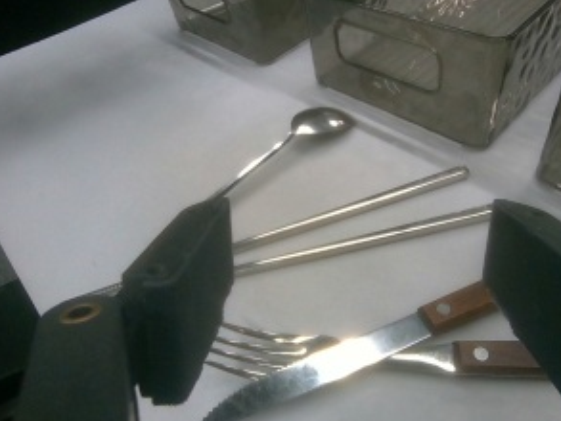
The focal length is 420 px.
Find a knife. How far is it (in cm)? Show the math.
Pixel: (322, 368)
Edges: (338, 344), (351, 374)
Size in pixels = √((351 − 338)² + (374 − 344)²) = 33 px
Real size ≈ 1.4 cm
Depth = focal length × real size / size in pixels = 420 × 1.4 / 33 = 17.8 cm
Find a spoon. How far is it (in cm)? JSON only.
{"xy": [316, 121], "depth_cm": 29.2}
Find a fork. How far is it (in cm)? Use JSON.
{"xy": [500, 358], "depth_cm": 16.8}
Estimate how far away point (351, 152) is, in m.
0.279
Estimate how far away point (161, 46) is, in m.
0.421
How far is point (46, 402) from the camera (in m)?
0.049
